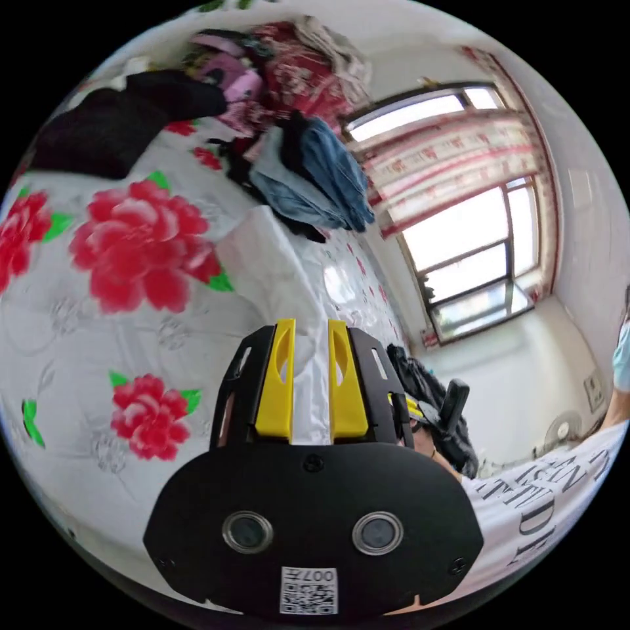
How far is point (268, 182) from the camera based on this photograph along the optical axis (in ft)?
1.01

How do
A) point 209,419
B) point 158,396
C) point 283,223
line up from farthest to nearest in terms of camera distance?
point 283,223 > point 209,419 > point 158,396

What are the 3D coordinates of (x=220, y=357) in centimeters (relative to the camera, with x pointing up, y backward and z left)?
(-4.1, -18.5, 10.6)

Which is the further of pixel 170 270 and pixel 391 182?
pixel 391 182

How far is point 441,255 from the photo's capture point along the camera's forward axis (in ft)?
5.65

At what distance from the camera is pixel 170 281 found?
0.509 ft

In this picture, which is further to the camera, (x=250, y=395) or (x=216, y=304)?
(x=216, y=304)

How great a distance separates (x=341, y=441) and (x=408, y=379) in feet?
3.16

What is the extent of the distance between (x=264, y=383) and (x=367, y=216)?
0.48m

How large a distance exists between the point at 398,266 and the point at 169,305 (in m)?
1.87

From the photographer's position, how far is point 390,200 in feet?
4.04

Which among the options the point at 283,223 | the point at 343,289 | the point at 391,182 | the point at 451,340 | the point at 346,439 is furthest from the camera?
the point at 451,340

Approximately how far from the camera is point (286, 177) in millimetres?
309

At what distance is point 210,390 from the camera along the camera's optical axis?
0.16 m

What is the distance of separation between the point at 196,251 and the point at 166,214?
0.07 meters

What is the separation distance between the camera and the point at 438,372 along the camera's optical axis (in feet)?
6.32

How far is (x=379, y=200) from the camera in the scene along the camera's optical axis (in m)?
1.26

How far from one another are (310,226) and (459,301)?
7.958ft

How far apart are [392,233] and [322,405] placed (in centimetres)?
150.7

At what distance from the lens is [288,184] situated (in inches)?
12.60

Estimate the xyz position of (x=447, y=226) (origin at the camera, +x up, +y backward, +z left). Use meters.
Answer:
(0.989, -1.504, -1.372)

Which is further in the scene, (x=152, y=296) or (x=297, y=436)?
(x=297, y=436)

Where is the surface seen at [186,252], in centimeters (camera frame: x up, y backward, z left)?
(8.1, -17.9, 15.6)
